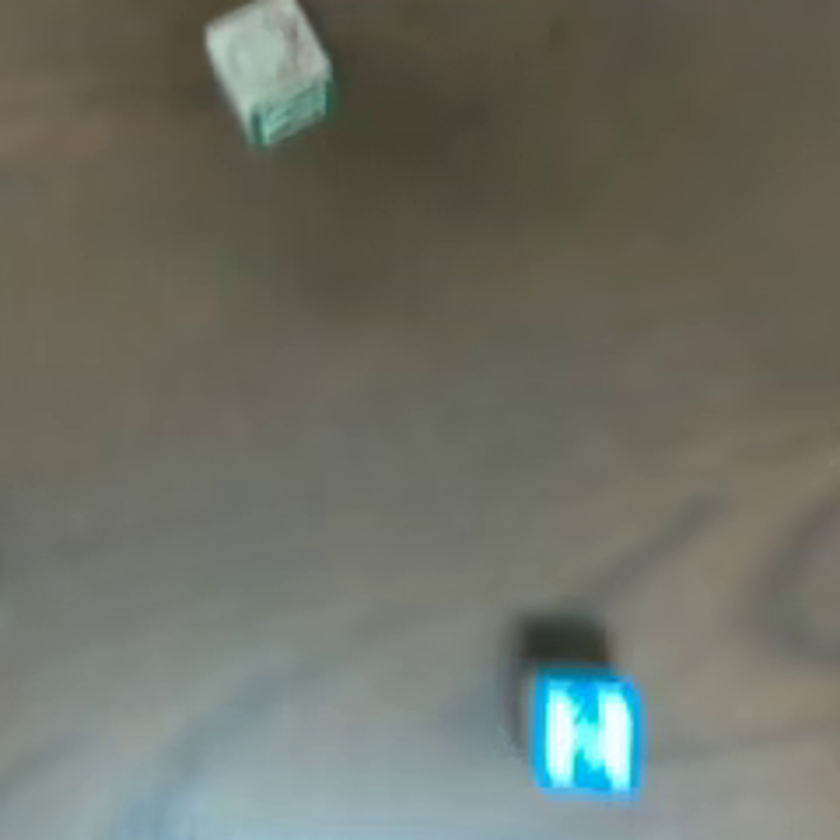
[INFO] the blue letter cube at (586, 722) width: 3.1 cm
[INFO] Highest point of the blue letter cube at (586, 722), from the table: 3.1 cm
